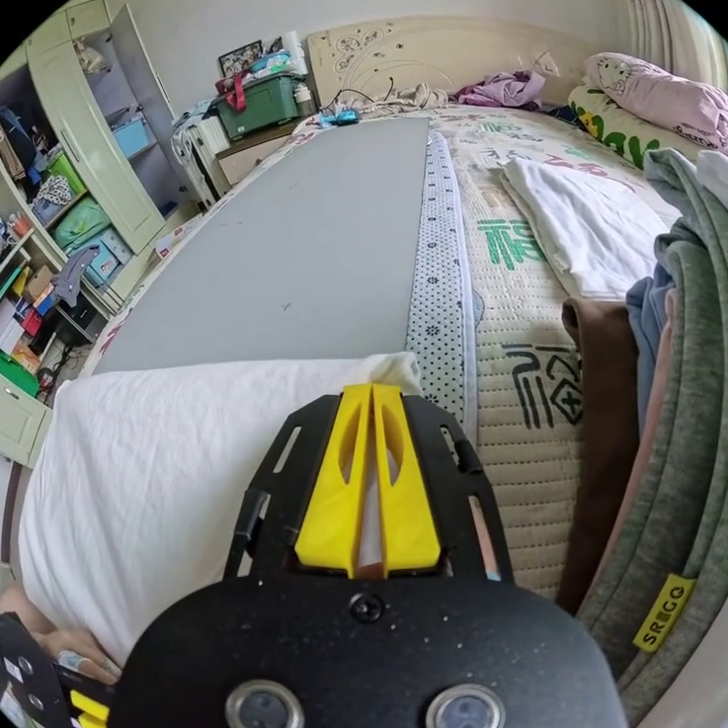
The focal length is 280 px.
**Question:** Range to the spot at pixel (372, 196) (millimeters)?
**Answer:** approx. 468 mm

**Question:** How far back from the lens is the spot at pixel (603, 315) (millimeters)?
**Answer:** approx. 193 mm

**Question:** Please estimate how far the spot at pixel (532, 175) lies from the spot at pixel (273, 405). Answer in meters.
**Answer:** approx. 0.554 m

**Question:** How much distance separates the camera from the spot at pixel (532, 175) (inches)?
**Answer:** approx. 15.1 in

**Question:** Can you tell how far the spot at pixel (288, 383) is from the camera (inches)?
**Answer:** approx. 8.3 in

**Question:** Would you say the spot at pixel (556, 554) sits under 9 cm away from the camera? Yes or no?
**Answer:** no

